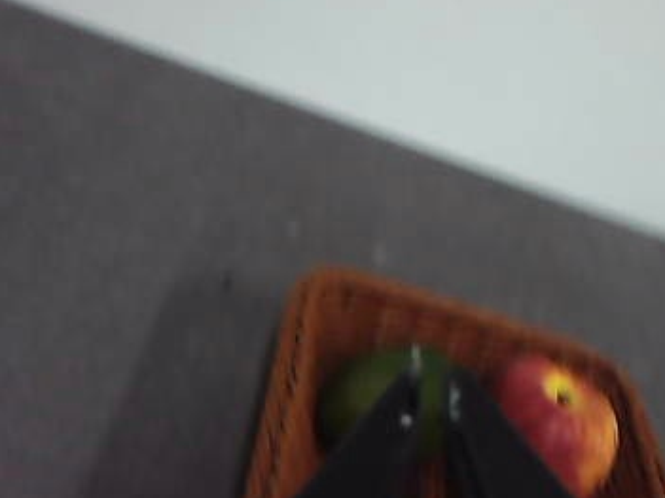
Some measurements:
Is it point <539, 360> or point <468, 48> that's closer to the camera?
point <539, 360>
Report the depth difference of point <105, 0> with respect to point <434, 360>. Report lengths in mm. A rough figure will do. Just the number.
304
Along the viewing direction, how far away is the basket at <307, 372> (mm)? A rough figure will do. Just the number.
400
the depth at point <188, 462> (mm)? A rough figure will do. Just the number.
416
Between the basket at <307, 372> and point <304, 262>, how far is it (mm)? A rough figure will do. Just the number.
179
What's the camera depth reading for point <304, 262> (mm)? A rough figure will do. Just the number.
572
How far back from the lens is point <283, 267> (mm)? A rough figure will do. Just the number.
561
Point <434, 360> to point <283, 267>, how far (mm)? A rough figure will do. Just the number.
165
